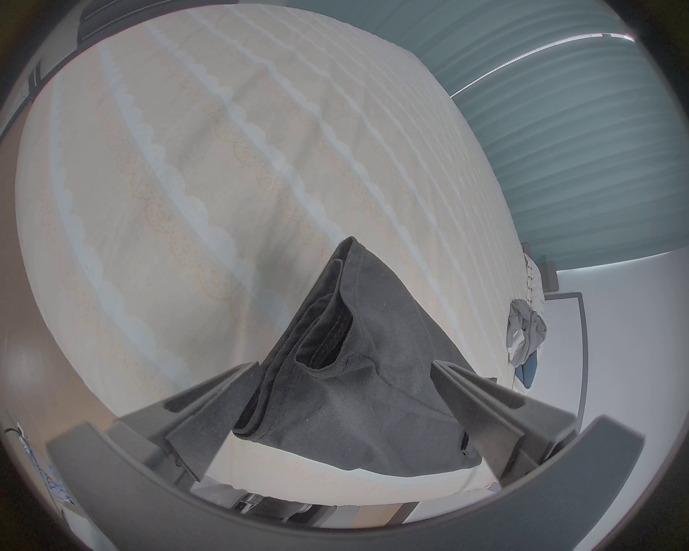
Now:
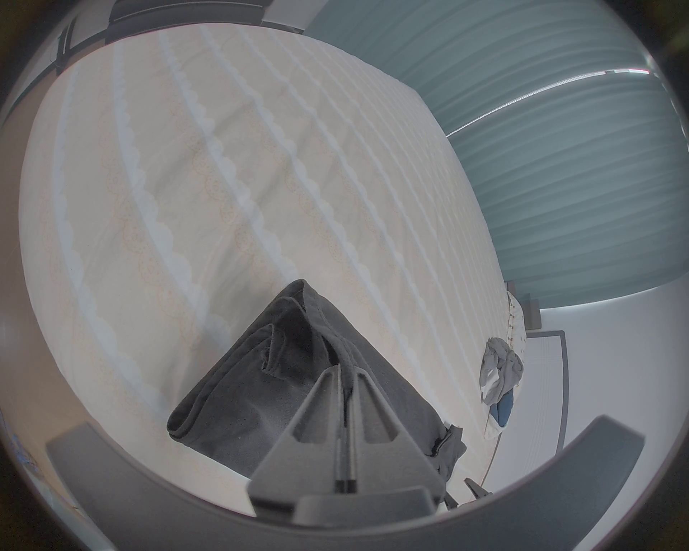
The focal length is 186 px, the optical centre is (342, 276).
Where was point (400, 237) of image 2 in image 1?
[430, 198]
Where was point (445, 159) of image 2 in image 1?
[454, 120]
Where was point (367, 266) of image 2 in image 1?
[406, 228]
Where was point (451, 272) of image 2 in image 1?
[476, 233]
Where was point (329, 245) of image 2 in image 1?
[370, 207]
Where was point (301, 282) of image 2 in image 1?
[352, 241]
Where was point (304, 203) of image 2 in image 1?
[340, 165]
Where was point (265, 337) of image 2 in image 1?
[325, 306]
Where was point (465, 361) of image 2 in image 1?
[494, 322]
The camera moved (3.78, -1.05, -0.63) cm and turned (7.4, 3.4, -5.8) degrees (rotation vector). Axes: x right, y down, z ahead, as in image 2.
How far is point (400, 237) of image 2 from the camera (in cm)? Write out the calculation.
Match in image 1: (430, 198)
Lens distortion: too large to triangulate
Estimated depth ≈ 28.5 cm
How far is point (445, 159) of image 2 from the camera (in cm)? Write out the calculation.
Match in image 1: (454, 120)
Lens distortion: too large to triangulate
Estimated depth ≈ 62.4 cm
